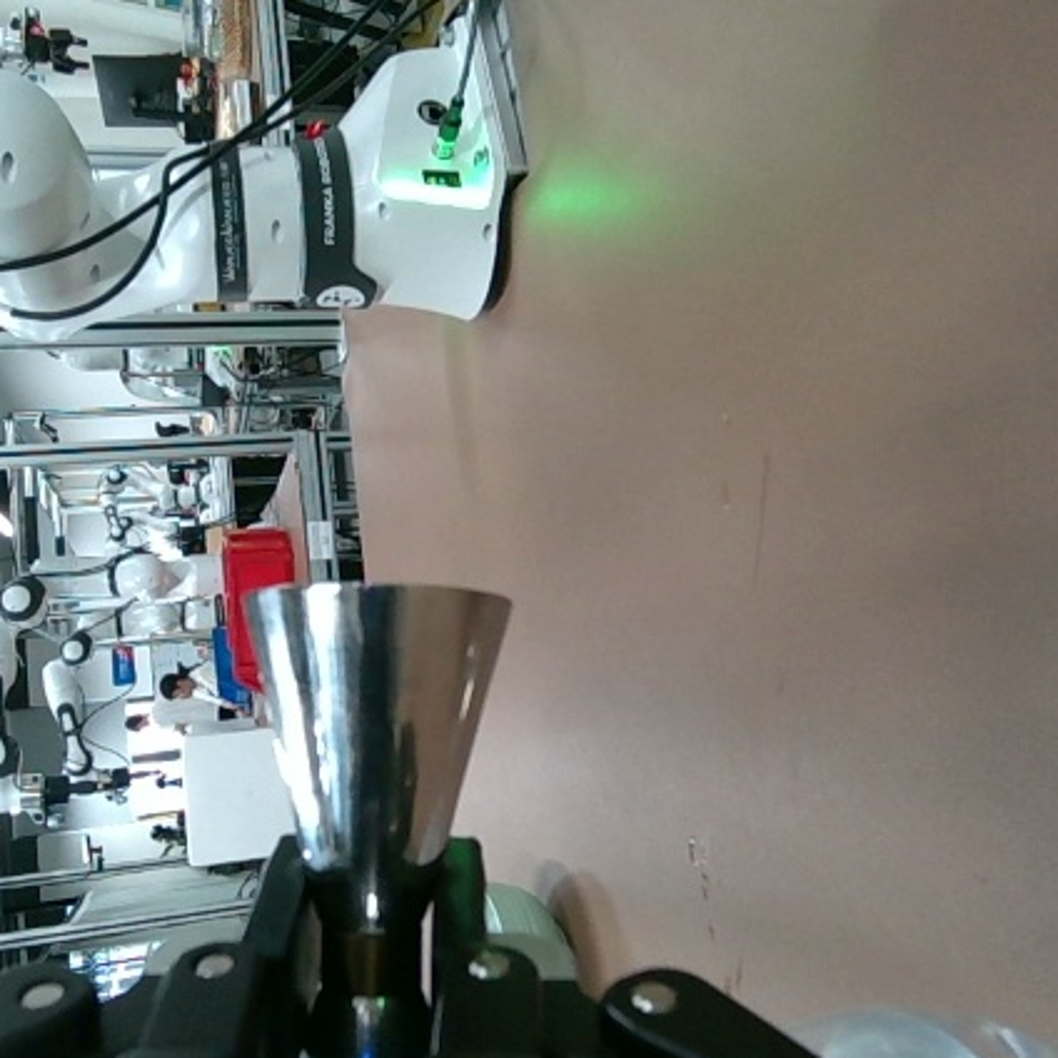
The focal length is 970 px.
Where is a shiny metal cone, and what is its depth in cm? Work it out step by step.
Position in the image: (375, 669)
Endpoints: (369, 929), (379, 587)
Size in pixels = √((379 − 369)² + (929 − 587)²) = 342 px
Physical size ≈ 4.8 cm
Distance = focal length × physical size / size in pixels = 970 × 4.8 / 342 = 13.6 cm
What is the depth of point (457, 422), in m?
0.872
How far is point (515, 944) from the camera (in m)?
0.669
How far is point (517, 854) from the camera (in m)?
0.802
